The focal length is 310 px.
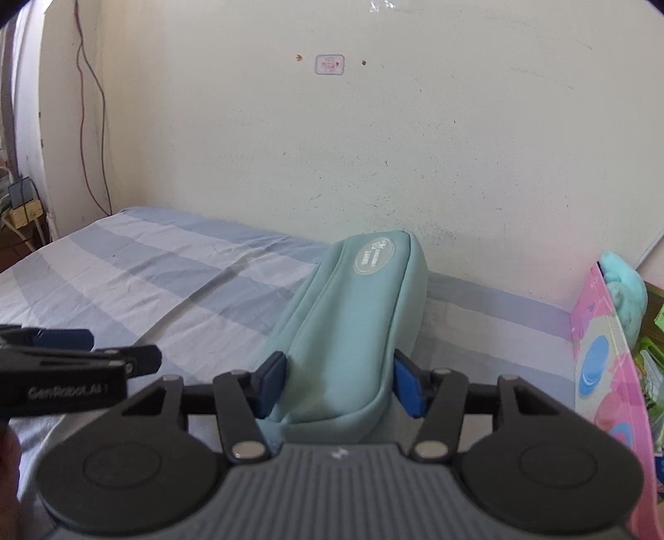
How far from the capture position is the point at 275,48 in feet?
0.87

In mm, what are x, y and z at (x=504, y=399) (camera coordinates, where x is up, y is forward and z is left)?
(-31, 74, -46)

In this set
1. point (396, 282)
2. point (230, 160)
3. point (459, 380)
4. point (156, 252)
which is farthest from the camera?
point (230, 160)

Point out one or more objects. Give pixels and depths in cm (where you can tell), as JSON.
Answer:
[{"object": "pink box", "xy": [598, 357]}, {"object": "teal pencil case", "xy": [353, 324], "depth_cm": 14.0}]

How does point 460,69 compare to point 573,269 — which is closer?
point 460,69

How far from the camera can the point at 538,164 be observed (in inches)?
9.09

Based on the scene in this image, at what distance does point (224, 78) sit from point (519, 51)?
1.106 feet

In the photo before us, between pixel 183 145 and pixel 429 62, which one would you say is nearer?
pixel 429 62

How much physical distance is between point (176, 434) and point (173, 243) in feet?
1.06

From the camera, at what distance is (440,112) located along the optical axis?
24.7 cm

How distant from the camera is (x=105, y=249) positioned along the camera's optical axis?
30.8cm

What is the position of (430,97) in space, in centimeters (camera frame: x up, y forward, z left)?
(17.9, 24.3, -8.5)

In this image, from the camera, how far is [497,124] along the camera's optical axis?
0.23 metres

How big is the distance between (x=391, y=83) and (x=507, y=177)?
0.14 m

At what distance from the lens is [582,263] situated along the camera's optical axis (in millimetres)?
252

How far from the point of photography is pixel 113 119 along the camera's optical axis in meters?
0.41

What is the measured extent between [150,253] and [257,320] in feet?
0.61

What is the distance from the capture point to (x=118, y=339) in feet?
0.60
